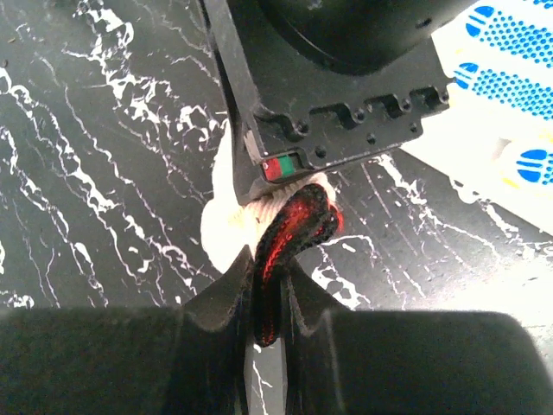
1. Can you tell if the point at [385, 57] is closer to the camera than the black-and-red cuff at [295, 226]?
Yes.
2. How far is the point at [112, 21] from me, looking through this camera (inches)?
Around 13.3 in.
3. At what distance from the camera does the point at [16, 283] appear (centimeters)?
I'd estimate 38.5 cm.
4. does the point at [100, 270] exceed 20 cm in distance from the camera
Yes.
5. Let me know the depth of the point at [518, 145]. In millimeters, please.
Close to 217 mm.
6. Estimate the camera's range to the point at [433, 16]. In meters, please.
Maybe 0.076 m.
